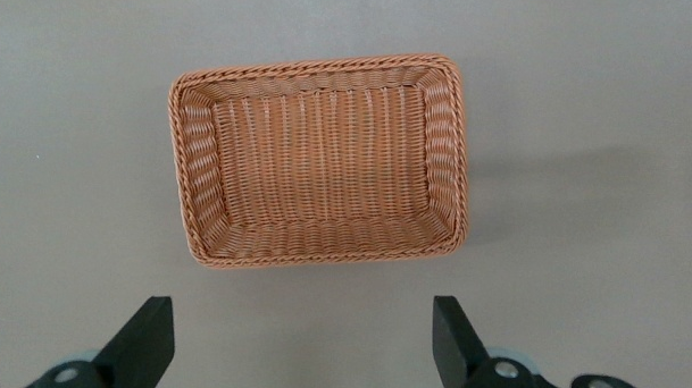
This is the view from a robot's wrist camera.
Robot, how far forward along the gripper's axis is the basket near x=309, y=160 from your fingertips? Measure in mm. Number only. Answer: 418
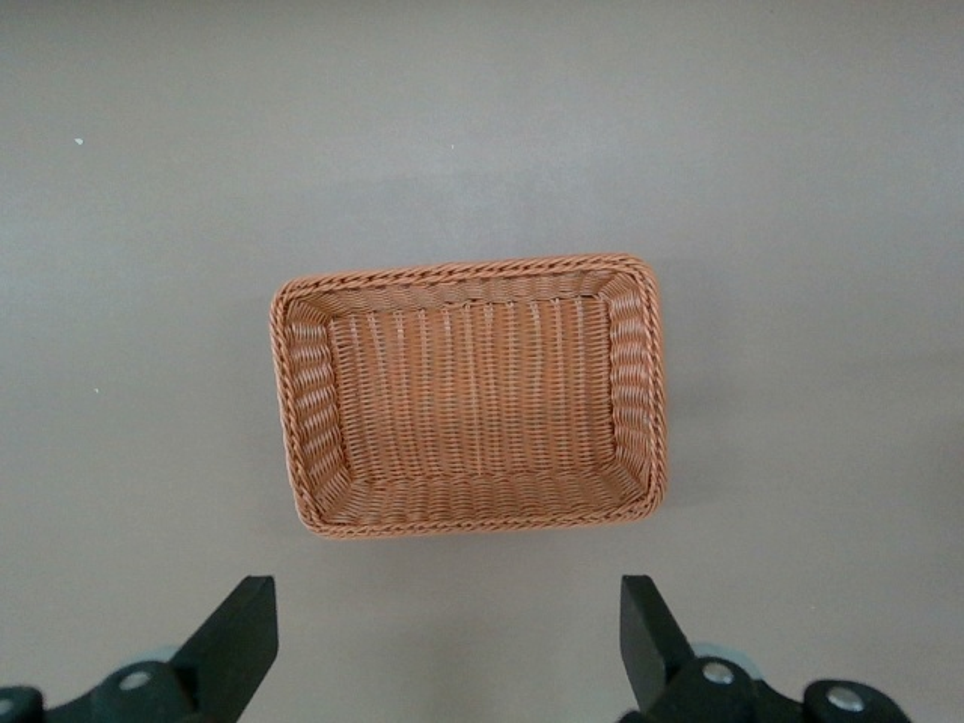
Robot, how far forward along the gripper's axis is the basket near x=460, y=398 from your fingertips? Measure in mm. Number only. Answer: 418
